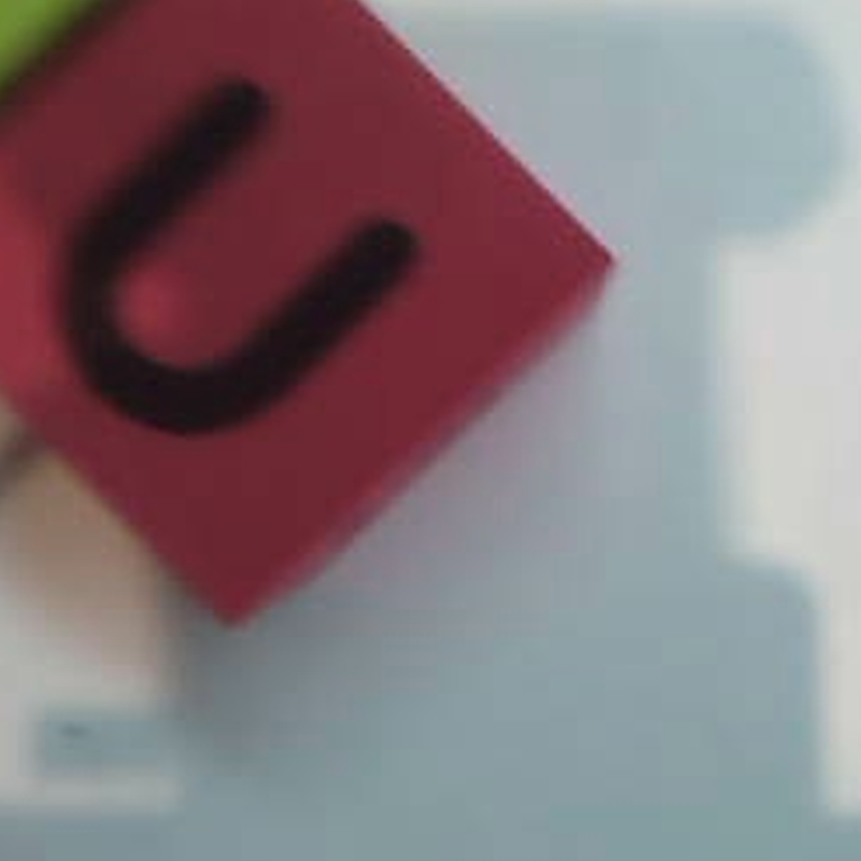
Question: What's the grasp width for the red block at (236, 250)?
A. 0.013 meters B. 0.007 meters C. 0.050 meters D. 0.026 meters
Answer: C

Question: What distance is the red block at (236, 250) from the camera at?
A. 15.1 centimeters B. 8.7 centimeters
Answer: A

